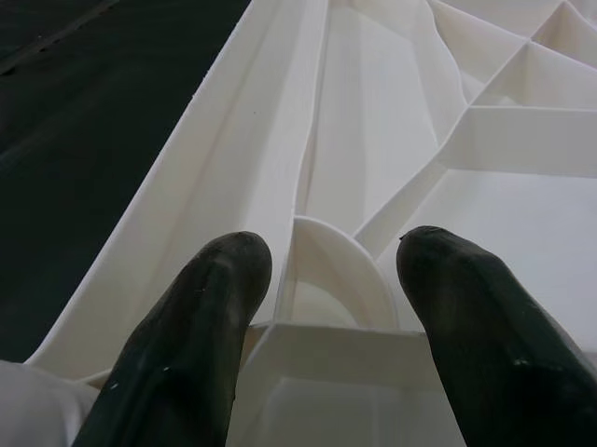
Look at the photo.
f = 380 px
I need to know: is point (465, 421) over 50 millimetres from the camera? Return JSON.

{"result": true}

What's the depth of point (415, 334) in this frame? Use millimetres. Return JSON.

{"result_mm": 98}

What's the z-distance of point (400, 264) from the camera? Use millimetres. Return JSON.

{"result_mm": 99}

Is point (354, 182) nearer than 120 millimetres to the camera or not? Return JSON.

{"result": false}

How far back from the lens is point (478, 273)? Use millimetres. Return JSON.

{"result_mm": 72}

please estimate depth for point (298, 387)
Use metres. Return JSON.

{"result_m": 0.112}

